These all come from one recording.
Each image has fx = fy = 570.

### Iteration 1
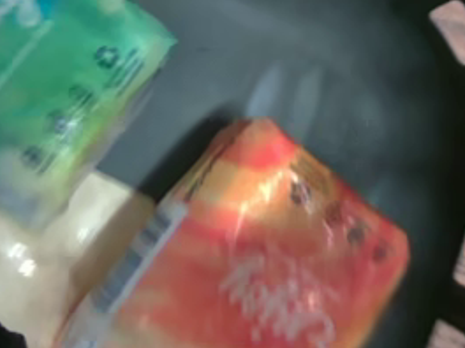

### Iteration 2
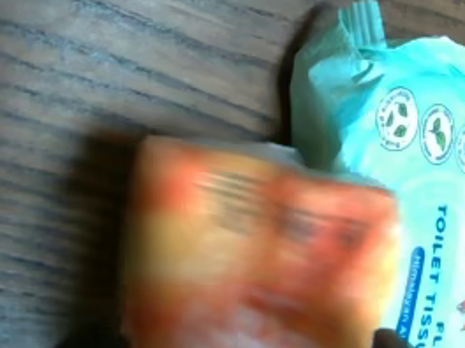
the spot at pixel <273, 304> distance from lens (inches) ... 3.9
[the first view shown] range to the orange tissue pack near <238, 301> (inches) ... 5.0
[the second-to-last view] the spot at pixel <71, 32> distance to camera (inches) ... 4.7
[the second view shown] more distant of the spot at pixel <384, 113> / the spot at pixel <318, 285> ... spot at pixel <384, 113>
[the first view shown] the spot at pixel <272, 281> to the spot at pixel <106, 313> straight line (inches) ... 1.5
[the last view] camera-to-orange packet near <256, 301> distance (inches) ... 3.9
